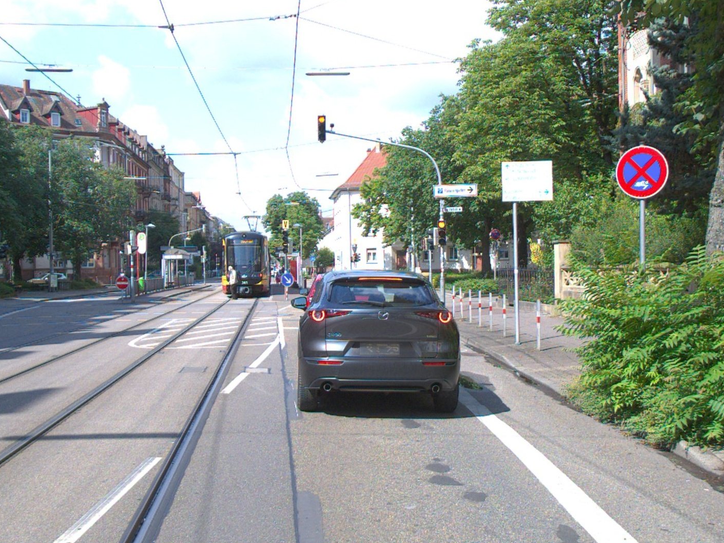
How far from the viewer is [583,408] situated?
1007 cm

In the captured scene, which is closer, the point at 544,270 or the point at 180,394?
the point at 180,394

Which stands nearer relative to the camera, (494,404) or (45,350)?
(494,404)

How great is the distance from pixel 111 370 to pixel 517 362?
6789 millimetres

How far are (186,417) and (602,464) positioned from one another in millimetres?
4241

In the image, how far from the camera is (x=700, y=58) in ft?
28.5

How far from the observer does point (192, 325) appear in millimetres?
23272

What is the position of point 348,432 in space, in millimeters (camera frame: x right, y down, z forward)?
(-130, 1508, 8166)

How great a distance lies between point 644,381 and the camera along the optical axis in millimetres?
8564

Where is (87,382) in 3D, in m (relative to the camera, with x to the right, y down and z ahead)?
(-3.81, 1.47, 11.48)

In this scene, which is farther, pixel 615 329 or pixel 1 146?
pixel 1 146

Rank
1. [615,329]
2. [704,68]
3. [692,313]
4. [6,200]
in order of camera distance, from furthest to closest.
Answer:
[6,200] → [615,329] → [704,68] → [692,313]

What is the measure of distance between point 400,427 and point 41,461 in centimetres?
342

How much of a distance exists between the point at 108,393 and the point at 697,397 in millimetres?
6869

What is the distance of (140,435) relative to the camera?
7.75m

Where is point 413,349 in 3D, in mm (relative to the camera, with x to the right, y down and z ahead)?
(537, 773, 8629)

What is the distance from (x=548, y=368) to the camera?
44.4 ft

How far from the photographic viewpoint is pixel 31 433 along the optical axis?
7956 mm

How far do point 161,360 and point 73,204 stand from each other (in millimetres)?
55717

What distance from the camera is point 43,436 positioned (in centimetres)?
784

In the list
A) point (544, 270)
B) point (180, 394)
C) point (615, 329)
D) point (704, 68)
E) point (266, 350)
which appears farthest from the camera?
point (544, 270)

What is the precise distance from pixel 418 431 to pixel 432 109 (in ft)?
133

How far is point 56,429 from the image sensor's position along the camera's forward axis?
805 centimetres
